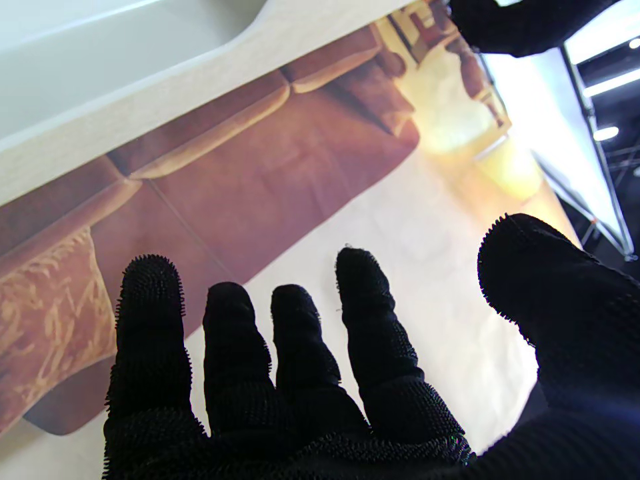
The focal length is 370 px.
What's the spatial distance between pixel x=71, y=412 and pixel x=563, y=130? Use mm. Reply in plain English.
Roughly 1585 millimeters in a straight line.
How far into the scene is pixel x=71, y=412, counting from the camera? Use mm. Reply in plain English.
Depth: 643 millimeters.
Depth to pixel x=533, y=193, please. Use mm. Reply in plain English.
Around 1199 millimeters.
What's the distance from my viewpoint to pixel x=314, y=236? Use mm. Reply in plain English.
Somewhere near 862 millimeters.
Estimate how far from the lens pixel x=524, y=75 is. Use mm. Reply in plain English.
1207 millimeters from the camera.
